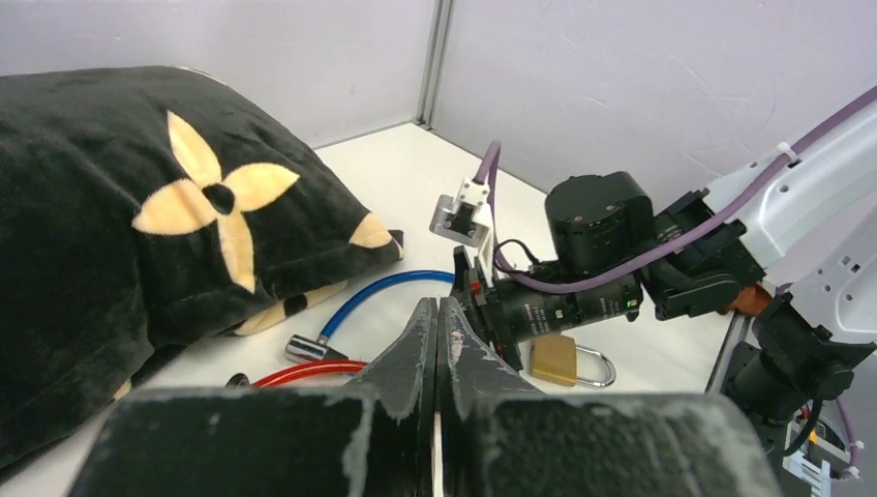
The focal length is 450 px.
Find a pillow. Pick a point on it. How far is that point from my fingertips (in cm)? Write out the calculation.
Where the fingertips would meet: at (439, 306), depth ≈ 14.9 cm
Pillow: at (187, 230), depth ≈ 38.0 cm
Forward = object depth - fingertip depth = 38.0 - 14.9 = 23.1 cm
Right of the fingertips ≈ -21.9 cm
Down from the fingertips ≈ -3.5 cm
Distance = sqrt(forward^2 + right^2 + down^2) = sqrt(23.1^2 + (-21.9)^2 + (-3.5)^2) = 32.0 cm
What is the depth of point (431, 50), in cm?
94.4
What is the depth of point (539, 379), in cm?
8.1
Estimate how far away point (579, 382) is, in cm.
49.8
